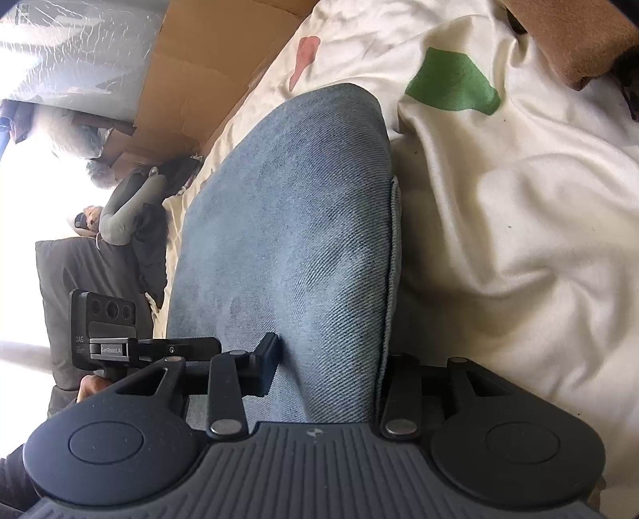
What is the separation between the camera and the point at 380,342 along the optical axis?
0.083 meters

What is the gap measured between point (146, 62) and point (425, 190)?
2.155 ft

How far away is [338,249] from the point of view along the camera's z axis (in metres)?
0.098

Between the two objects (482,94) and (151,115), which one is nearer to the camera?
(482,94)

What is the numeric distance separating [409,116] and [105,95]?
791mm

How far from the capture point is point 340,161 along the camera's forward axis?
0.342ft

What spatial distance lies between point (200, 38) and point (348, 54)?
0.348 meters

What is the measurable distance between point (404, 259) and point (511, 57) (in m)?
0.115

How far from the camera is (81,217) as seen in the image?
78.0 cm

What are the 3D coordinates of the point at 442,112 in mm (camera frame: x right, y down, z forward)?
(62, -78, 122)

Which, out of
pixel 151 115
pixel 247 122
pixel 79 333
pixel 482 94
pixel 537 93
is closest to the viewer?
pixel 537 93

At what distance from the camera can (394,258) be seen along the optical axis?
0.296 ft

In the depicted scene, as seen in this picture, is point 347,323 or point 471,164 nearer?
point 347,323

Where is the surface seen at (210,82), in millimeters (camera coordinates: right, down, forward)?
(-217, -385, 491)

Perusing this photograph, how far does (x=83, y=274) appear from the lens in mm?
716

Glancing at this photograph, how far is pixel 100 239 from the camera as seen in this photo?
28.54 inches

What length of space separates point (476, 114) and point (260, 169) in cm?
11.1

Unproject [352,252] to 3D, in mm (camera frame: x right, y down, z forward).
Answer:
(11, -6, 94)

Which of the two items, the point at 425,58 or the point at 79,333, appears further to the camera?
the point at 79,333

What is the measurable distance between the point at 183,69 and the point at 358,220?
0.587m

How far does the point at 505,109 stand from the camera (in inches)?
3.96

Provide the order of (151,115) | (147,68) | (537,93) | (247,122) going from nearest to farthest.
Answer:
(537,93), (247,122), (147,68), (151,115)

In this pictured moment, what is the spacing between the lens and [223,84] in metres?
0.501
